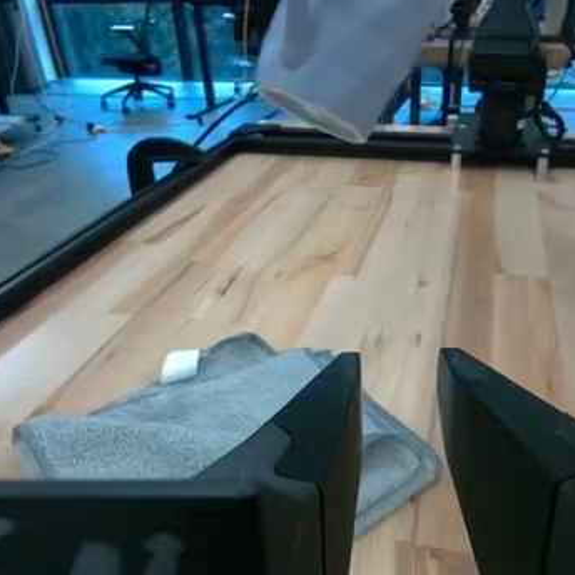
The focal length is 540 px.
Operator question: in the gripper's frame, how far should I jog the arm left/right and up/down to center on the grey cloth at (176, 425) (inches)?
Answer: left: 3.9, down: 4.3
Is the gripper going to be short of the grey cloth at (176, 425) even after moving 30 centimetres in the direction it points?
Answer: no
